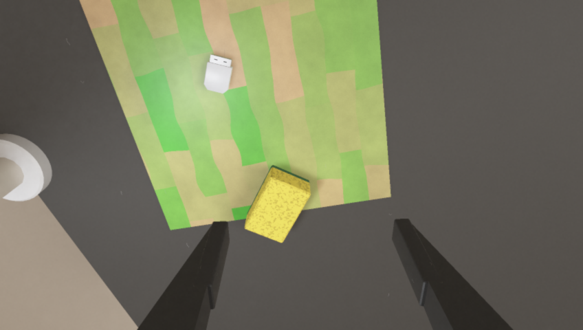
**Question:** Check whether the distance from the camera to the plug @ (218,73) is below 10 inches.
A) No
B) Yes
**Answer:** A

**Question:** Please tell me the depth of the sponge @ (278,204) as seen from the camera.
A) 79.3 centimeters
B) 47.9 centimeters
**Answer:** B

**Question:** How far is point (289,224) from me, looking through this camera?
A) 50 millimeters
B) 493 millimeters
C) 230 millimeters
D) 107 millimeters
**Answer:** B

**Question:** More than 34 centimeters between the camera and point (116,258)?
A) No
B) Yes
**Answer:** B

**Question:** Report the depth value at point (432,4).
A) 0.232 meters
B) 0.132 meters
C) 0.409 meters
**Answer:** C

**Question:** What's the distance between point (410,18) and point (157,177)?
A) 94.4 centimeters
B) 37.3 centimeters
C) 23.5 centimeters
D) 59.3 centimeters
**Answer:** B

